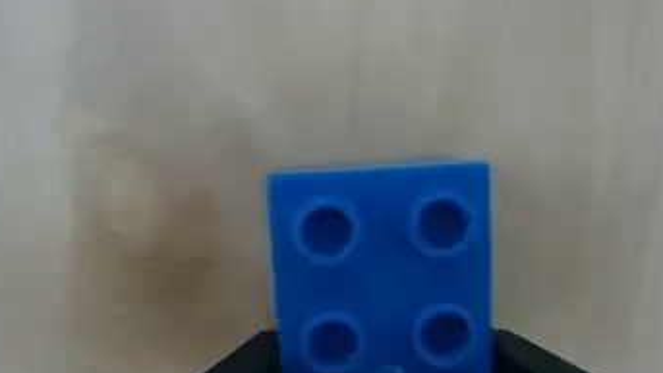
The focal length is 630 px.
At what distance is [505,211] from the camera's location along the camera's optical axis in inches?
4.65

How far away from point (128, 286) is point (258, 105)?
0.04 metres

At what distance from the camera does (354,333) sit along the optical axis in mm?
91

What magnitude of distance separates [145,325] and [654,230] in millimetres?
98

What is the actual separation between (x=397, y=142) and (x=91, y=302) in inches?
2.45

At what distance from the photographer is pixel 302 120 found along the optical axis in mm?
113

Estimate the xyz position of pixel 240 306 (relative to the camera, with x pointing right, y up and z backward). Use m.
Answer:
(-0.017, -0.022, -0.114)

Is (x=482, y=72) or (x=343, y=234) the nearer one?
(x=343, y=234)

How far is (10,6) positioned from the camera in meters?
0.11

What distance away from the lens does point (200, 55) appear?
0.11m

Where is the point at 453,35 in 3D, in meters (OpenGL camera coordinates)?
(0.021, 0.026, -0.115)

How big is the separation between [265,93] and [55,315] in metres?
0.06

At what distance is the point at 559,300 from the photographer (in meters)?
0.12

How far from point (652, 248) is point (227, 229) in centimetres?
8.2

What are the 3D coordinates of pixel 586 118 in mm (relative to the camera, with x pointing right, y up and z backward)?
(47, 12, -119)

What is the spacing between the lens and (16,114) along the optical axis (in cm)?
10.7

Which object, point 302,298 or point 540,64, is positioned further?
point 540,64

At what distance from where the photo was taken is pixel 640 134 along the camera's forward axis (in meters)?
0.12

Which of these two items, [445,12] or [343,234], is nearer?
[343,234]

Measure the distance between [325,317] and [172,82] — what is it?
0.05 metres

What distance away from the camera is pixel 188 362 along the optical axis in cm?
11.4
